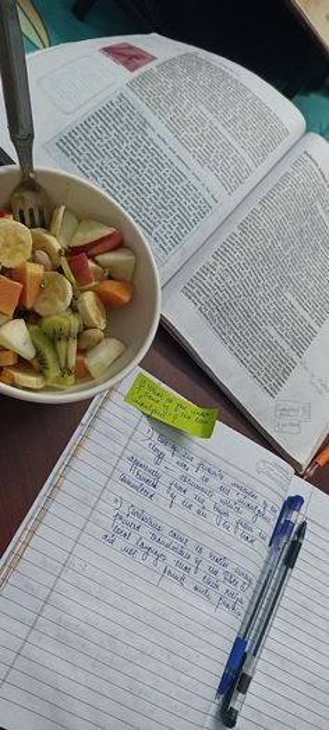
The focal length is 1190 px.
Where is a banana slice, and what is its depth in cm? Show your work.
Location: (53, 294)
Opposite edges: (43, 315), (62, 275)
Apparent span = sqrt((62 - 43)^2 + (315 - 275)^2) = 44 px
Physical span ≈ 2.8 cm
Distance from the camera = focal length * physical span / apparent span = 1190 * 2.8 / 44 = 75.7 cm
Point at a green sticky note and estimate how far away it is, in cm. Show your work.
Location: (170, 407)
Opposite edges: (130, 389), (212, 428)
Apparent span = sqrt((212 - 130)^2 + (428 - 389)^2) = 91 px
Physical span ≈ 6.3 cm
Distance from the camera = focal length * physical span / apparent span = 1190 * 6.3 / 91 = 82.4 cm
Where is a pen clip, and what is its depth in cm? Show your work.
Location: (233, 666)
Opposite edges: (222, 694), (241, 638)
Apparent span = sqrt((241 - 222)^2 + (694 - 638)^2) = 59 px
Physical span ≈ 3.8 cm
Distance from the camera = focal length * physical span / apparent span = 1190 * 3.8 / 59 = 76.6 cm
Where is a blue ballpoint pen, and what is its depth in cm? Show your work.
Location: (261, 631)
Opposite edges: (225, 725), (304, 521)
Apparent span = sqrt((304 - 225)^2 + (725 - 521)^2) = 219 px
Physical span ≈ 14.3 cm
Distance from the camera = focal length * physical span / apparent span = 1190 * 14.3 / 219 = 77.7 cm
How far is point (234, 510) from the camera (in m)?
0.815
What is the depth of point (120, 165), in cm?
87.0
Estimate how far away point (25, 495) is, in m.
0.759
